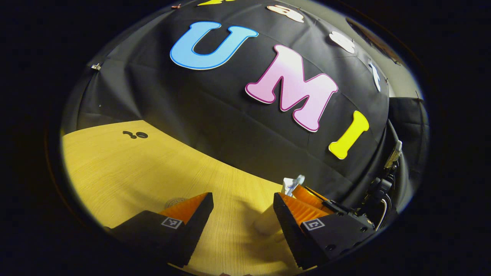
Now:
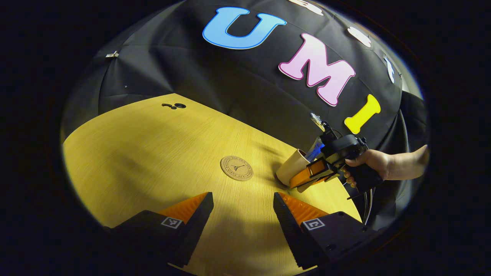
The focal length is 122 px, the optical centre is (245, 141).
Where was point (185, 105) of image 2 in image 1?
[147, 135]
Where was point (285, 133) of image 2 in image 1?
[258, 167]
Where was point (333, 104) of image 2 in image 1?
[314, 129]
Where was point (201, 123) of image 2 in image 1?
[156, 156]
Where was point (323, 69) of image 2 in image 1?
[299, 87]
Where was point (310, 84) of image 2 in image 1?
[284, 108]
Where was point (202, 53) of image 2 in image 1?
[168, 76]
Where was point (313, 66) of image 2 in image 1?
[287, 85]
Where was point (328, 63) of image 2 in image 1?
[305, 79]
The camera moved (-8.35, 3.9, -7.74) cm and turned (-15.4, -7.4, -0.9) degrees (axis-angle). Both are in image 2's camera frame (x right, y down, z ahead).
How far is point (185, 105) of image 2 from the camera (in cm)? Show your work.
In image 1: (147, 135)
Lens distortion: too large to triangulate
Estimated depth: about 49.6 cm
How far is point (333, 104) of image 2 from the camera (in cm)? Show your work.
In image 1: (314, 129)
Lens distortion: too large to triangulate
Estimated depth: about 48.0 cm
